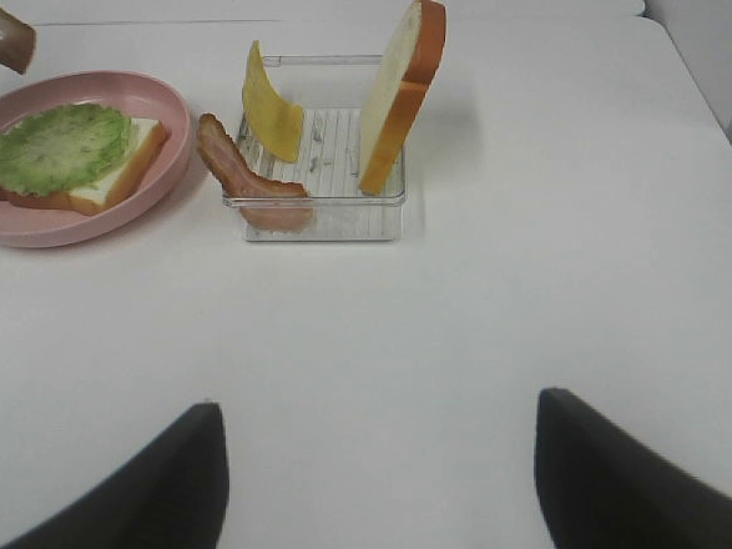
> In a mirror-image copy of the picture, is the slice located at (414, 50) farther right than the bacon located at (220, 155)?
no
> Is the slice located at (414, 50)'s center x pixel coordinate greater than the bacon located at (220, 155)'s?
yes
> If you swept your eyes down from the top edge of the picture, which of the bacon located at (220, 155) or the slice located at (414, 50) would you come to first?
the slice
